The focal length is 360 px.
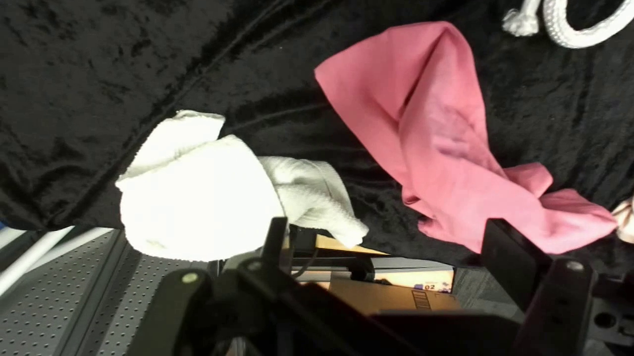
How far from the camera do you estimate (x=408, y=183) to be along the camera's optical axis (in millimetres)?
341

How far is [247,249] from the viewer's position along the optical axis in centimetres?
32.6

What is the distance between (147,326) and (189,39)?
10.65 inches

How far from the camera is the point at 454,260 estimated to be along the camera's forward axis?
0.422 meters

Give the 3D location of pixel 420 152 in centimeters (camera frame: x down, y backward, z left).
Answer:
(-2.3, -30.2, -8.5)

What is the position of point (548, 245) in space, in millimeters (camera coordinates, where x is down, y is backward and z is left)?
(61, -335, -212)

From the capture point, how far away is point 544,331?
0.079 metres

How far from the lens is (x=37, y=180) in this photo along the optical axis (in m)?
0.366

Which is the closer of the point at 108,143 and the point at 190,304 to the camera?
the point at 190,304

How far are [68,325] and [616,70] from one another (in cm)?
119.4

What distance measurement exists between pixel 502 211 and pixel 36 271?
128.6 centimetres

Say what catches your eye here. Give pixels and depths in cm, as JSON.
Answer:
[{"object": "cloth", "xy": [446, 143], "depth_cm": 29.8}, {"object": "towel", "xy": [203, 198], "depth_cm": 30.5}, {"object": "table", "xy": [278, 65], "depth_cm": 31.1}]

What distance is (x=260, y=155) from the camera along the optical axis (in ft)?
1.158

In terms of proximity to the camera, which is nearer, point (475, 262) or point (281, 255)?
point (281, 255)

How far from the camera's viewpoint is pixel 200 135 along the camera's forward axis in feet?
1.034

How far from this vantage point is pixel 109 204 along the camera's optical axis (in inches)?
15.13

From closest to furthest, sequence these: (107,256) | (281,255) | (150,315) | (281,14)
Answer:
(150,315) < (281,255) < (281,14) < (107,256)

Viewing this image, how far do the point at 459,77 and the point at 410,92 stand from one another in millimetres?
41
